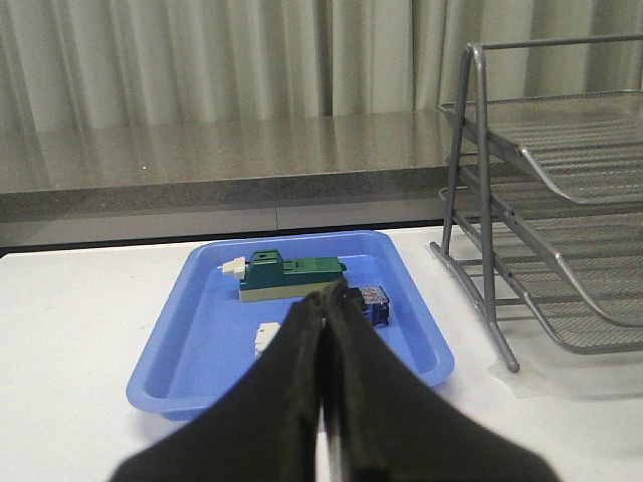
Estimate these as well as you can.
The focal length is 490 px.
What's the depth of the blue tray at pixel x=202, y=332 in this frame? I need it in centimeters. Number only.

50.7

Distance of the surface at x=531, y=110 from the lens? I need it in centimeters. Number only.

66.2

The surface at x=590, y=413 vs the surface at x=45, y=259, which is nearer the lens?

surface at x=590, y=413

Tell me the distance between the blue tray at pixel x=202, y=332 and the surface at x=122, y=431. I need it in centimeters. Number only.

13.2

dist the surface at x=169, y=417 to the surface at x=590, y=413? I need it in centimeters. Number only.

32.2

